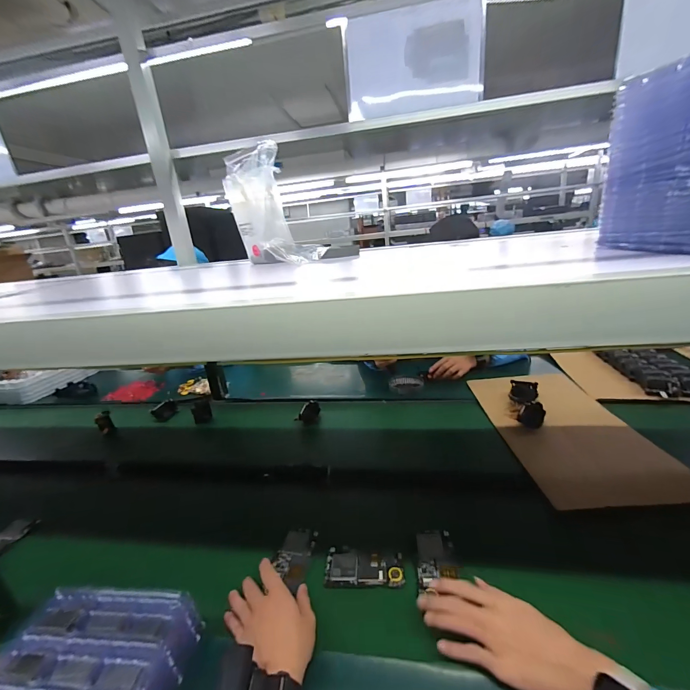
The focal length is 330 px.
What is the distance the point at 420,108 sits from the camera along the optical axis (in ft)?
2.612

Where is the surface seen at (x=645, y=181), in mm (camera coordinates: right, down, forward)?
(304, -165, 332)

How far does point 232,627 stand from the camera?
1.500 ft

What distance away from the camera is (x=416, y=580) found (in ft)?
1.651

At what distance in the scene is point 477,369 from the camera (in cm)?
114.5

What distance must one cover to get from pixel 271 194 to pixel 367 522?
0.682 m

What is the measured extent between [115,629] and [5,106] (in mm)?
1342

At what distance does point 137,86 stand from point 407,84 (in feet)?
2.153

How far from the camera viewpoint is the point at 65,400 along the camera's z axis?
1.256 meters

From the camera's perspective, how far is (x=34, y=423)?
56.64 inches

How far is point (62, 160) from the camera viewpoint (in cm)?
111.2

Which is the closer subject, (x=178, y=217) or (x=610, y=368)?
(x=178, y=217)

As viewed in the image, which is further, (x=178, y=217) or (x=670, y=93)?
(x=178, y=217)

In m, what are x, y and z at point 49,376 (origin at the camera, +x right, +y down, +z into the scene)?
(-1.223, 0.131, 1.360)

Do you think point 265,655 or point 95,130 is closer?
point 265,655

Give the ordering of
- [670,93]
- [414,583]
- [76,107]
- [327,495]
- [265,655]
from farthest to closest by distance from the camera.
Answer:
[76,107] > [327,495] > [414,583] > [265,655] > [670,93]

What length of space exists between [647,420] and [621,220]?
0.780 metres

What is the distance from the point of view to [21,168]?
0.997 meters

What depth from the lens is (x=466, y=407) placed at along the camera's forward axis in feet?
3.070

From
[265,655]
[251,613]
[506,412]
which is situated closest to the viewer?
[265,655]

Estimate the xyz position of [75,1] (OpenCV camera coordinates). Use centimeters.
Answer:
(-127.5, -162.4, 155.0)

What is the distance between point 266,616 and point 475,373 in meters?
0.938

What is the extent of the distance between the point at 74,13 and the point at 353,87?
1832mm
